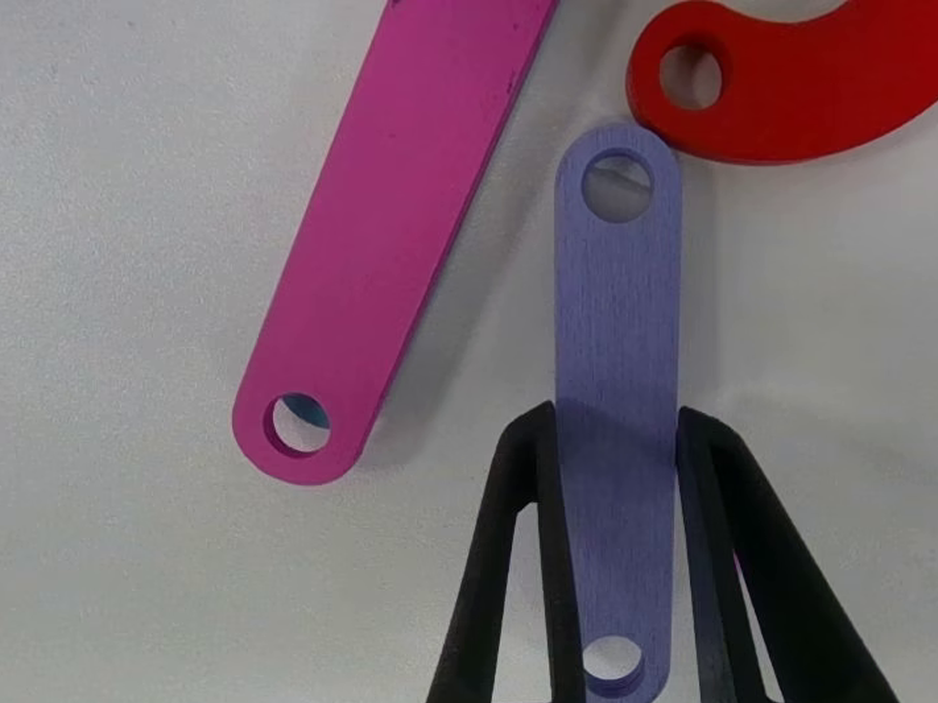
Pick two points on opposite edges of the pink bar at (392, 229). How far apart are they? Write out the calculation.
Actual size ~ 2.0 cm
Endpoints: (311, 195), (446, 252)
Size in pixels = sqrt((446 - 311)**2 + (252 - 195)**2) = 147 px
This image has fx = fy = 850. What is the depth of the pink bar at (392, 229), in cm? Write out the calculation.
Depth = focal length * actual size / size in pixels = 850 * 2.0 / 147 = 11.6 cm
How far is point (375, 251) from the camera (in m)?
0.121
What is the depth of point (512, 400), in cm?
13.4
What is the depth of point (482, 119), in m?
0.116
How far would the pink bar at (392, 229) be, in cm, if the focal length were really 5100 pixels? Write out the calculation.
Depth = focal length * actual size / size in pixels = 5100 * 2.0 / 147 = 69.4 cm
